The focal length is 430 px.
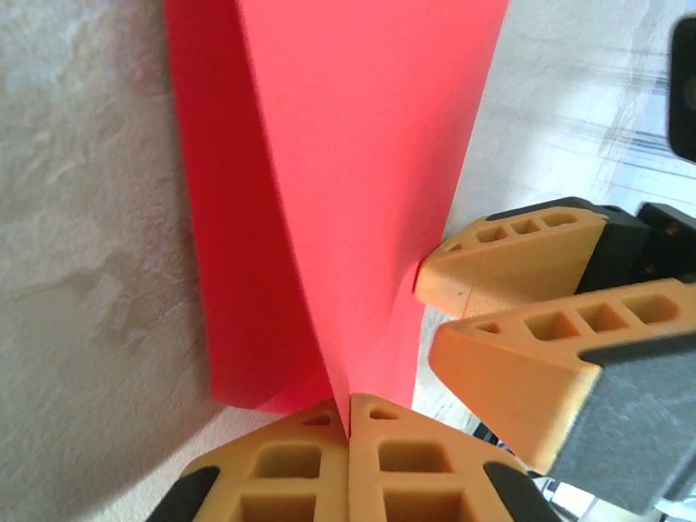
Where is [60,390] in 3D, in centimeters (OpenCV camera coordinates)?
(-4.2, 1.9, 6.1)

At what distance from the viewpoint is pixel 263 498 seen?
5.9 centimetres

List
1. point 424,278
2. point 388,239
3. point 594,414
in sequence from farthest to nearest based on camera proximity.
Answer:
point 424,278 > point 388,239 > point 594,414

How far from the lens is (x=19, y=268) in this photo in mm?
51

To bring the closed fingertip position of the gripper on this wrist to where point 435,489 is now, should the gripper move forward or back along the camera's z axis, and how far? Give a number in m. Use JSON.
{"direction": "back", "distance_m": 0.035}

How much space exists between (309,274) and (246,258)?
21 mm

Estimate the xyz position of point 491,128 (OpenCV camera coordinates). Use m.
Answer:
(0.053, -0.046, 0.152)

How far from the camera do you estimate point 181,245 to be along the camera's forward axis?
0.068 metres

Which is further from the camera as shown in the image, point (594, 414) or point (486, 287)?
point (486, 287)

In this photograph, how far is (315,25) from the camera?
0.234ft

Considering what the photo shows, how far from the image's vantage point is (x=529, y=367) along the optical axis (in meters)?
0.095

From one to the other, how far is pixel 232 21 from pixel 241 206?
0.027 metres

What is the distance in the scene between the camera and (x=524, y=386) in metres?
0.098

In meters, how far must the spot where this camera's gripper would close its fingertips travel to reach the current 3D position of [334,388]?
0.006

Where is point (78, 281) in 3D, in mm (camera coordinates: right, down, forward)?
(-36, 3, 58)

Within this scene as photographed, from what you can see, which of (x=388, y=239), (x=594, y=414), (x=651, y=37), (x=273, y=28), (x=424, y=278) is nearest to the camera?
(x=273, y=28)

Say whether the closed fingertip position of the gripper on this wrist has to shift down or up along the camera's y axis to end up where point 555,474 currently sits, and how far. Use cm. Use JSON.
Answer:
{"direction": "down", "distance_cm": 1.9}

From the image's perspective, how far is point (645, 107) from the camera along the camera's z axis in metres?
0.503

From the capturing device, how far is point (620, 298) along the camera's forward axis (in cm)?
10.5

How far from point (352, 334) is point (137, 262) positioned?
0.068 metres

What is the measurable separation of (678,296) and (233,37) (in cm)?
11.2

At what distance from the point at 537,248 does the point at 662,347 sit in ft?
0.186

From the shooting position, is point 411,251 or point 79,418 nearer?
point 79,418

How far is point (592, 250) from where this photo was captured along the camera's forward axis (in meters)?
0.142

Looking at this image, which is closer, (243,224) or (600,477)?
(243,224)

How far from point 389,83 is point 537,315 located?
67mm

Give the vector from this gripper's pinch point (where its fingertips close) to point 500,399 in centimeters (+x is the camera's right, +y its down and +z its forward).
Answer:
(3.8, 0.0, 1.0)
